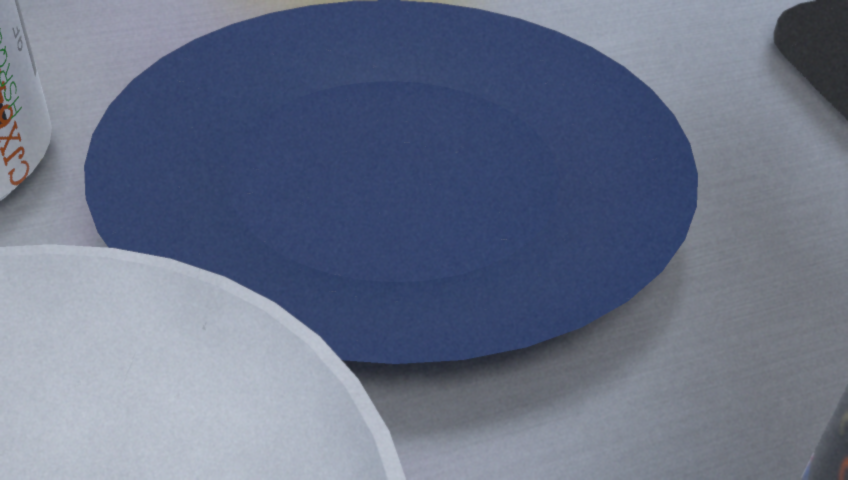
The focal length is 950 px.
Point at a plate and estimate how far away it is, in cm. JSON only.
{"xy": [399, 175], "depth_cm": 29.0}
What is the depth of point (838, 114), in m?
0.333
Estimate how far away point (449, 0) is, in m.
0.388
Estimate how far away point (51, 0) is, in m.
0.376
